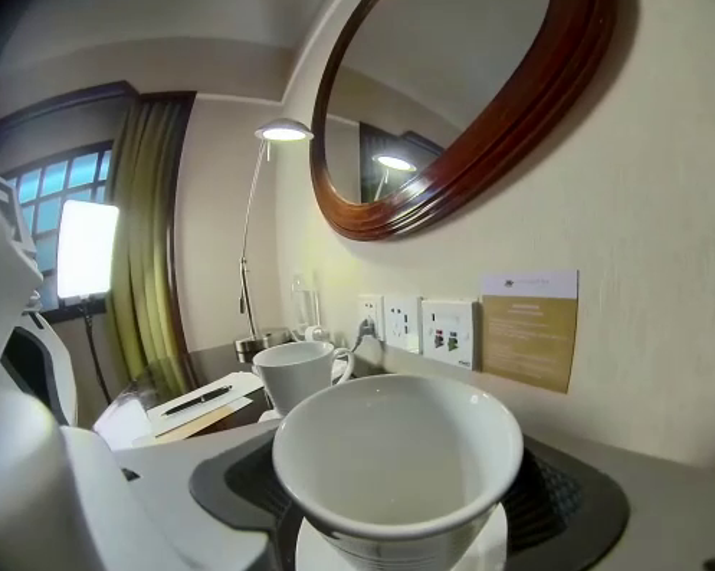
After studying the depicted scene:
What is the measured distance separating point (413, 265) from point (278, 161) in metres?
1.351

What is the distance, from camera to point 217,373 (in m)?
0.449

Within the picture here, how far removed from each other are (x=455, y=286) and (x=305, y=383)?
20.3cm

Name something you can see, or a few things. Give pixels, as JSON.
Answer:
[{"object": "cup", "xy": [399, 473]}]

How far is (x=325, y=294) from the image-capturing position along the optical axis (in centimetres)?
65.2

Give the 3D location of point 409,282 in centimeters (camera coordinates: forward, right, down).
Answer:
(32.8, 7.9, -0.5)

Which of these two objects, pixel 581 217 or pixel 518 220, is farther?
pixel 518 220

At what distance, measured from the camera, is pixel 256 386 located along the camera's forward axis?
1.199 ft

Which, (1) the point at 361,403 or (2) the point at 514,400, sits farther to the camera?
(2) the point at 514,400

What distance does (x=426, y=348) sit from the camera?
0.956 feet

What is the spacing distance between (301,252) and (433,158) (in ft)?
2.269

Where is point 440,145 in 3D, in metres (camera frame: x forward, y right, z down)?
(0.238, 0.097, -0.178)

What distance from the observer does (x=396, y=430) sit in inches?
3.56

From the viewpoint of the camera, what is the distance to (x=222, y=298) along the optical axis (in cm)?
119.1

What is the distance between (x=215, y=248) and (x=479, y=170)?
1.357 meters

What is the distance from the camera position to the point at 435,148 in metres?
0.247

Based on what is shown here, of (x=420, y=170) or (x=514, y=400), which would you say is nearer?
(x=514, y=400)

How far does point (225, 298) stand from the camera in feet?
3.946
